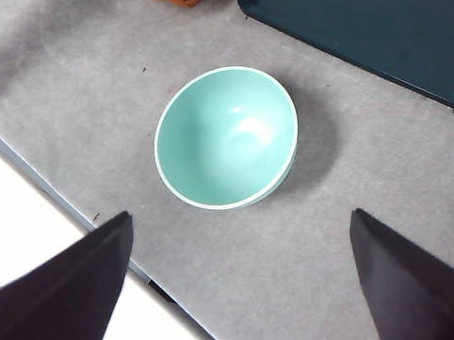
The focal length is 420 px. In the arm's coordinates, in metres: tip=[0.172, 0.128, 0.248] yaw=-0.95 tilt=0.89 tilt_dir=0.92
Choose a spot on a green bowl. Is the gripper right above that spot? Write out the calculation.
Green bowl: at (228, 128)
Where the gripper would land: (344, 293)
Gap right in the image ≈ -0.090 m
Gap up in the image ≈ 0.143 m
Image right, in the arm's axes = (cos(yaw), sin(yaw)) = (cos(-0.95), sin(-0.95)) = (0.582, -0.813)
Image up, in the arm's axes = (-sin(yaw), cos(yaw)) = (0.813, 0.582)
Move = gap right · image right + gap up · image up = -0.090 · (0.582, -0.813) + 0.143 · (0.813, 0.582) = (0.064, 0.156) m
Target = tip + move = (0.172, 0.128) + (0.064, 0.156) = (0.236, 0.284) m
Distance to move = √(0.064² + 0.156²) = 0.169 m
Lined up (within 0.02 m)? 0.169 ≥ 0.02, so no
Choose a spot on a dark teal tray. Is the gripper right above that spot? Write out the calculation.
Dark teal tray: at (423, 1)
Where the gripper would land: (344, 293)
Gap right in the image ≈ 0.094 m
Gap up in the image ≈ 0.239 m
Image right, in the arm's axes = (cos(yaw), sin(yaw)) = (cos(-0.95), sin(-0.95)) = (0.582, -0.813)
Image up, in the arm's axes = (-sin(yaw), cos(yaw)) = (0.813, 0.582)
Move = gap right · image right + gap up · image up = 0.094 · (0.582, -0.813) + 0.239 · (0.813, 0.582) = (0.249, 0.063) m
Target = tip + move = (0.172, 0.128) + (0.249, 0.063) = (0.421, 0.191) m
Distance to move = √(0.249² + 0.063²) = 0.257 m
Lined up (within 0.02 m)? 0.257 ≥ 0.02, so no
